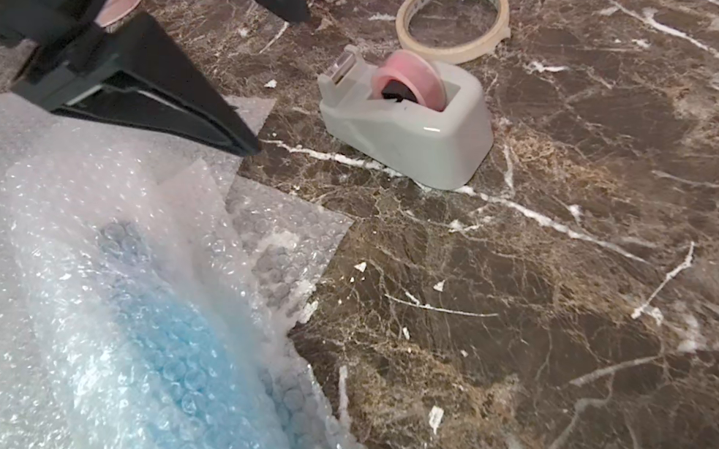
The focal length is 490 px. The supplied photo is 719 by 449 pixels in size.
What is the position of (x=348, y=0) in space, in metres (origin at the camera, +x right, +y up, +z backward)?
(-0.007, 0.191, -0.450)

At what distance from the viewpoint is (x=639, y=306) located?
24.1cm

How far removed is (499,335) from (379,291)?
0.074 m

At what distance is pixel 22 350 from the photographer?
1.137ft

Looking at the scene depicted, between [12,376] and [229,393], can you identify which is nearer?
[229,393]

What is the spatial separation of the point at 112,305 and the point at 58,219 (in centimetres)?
6.7

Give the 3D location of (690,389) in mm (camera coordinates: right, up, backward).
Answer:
(157, -73, -216)

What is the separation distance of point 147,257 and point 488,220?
193 millimetres

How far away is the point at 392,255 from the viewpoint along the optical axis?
30.1 centimetres

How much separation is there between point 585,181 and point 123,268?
0.263m

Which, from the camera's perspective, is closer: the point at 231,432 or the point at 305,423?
the point at 231,432

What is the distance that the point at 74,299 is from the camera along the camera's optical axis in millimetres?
260

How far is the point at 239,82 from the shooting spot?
0.431 m

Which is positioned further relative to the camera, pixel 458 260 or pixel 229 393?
pixel 458 260

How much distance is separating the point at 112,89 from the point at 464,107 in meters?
0.176

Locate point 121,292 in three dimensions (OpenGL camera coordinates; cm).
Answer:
(-11.4, -3.1, -26.0)

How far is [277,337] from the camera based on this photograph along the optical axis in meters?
0.289

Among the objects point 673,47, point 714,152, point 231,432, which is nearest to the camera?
point 231,432

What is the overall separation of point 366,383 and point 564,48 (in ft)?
0.859

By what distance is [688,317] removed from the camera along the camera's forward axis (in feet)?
0.757

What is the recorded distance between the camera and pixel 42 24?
0.188 meters

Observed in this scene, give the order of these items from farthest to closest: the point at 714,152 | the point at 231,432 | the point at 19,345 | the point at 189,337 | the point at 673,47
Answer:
the point at 19,345 → the point at 673,47 → the point at 714,152 → the point at 189,337 → the point at 231,432

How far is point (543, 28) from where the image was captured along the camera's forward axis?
1.191 ft
